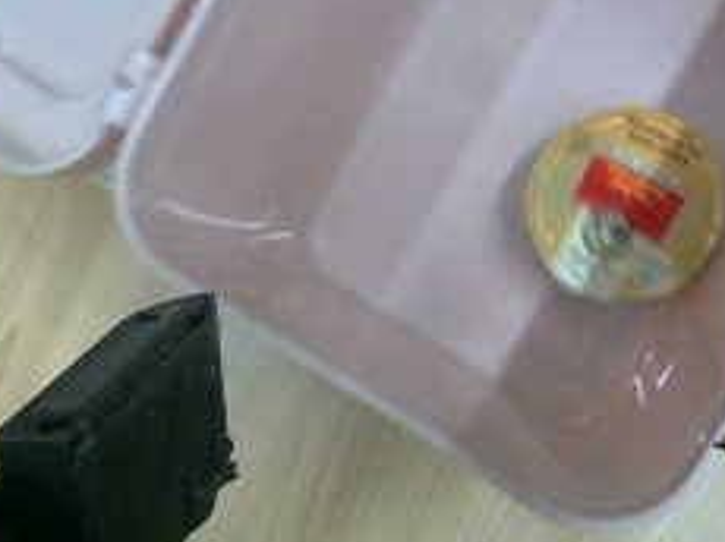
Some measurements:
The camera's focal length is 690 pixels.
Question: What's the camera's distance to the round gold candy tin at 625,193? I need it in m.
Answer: 0.254m

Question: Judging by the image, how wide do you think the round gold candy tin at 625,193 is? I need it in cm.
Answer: 7.1cm

